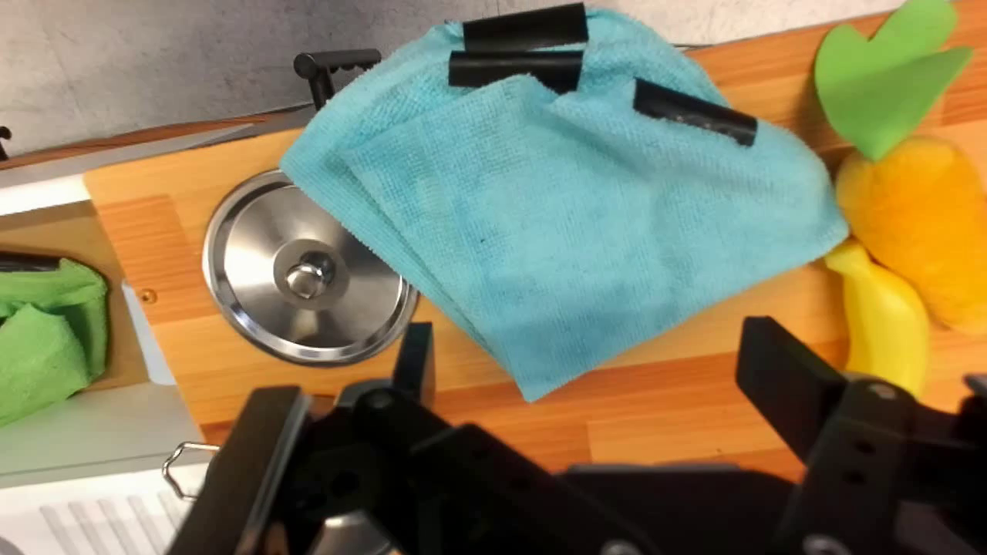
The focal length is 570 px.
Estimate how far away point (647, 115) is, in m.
0.21
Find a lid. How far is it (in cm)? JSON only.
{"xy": [310, 295], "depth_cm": 27.3}
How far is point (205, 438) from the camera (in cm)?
31.6
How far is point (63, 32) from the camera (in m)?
0.79
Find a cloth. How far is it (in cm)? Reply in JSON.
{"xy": [574, 216], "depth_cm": 23.8}
